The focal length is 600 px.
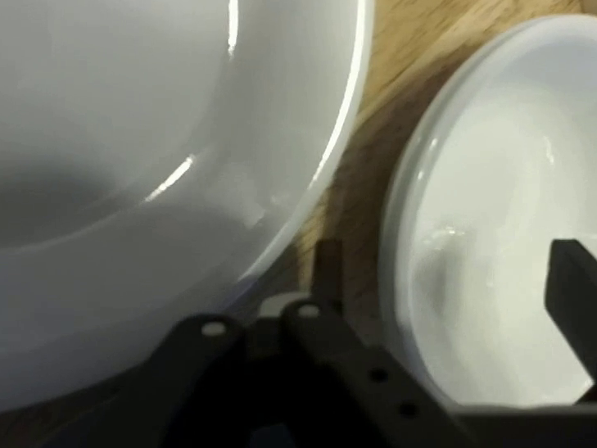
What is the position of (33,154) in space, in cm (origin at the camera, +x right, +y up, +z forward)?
(-5.6, 1.5, 13.0)

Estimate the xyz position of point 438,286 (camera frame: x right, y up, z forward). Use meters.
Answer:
(0.050, -0.022, 0.213)

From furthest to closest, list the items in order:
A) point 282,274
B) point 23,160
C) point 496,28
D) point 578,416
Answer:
point 496,28, point 282,274, point 23,160, point 578,416

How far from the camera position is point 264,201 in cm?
14.8

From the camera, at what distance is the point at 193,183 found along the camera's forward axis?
147 mm

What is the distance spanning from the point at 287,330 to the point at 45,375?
0.173 feet

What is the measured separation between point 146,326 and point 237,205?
0.115ft

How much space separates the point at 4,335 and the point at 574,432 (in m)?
0.109

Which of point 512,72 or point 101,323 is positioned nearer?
point 101,323

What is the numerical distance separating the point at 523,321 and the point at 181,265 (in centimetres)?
14.9

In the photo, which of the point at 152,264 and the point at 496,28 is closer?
the point at 152,264

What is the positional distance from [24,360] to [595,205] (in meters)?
0.207

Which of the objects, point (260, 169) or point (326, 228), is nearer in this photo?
point (260, 169)

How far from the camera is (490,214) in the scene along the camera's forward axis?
0.221m

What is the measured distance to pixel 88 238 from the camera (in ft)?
0.454

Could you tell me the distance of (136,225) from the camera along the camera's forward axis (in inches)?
5.60

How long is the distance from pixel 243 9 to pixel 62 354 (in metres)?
0.088

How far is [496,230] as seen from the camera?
0.225 metres

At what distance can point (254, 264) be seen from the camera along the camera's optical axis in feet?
0.488

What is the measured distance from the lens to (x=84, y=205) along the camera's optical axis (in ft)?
0.451

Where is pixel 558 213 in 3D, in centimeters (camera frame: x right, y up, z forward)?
(10.4, 0.4, 23.4)

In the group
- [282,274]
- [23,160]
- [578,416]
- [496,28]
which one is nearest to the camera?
[578,416]

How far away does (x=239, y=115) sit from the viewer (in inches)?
5.81
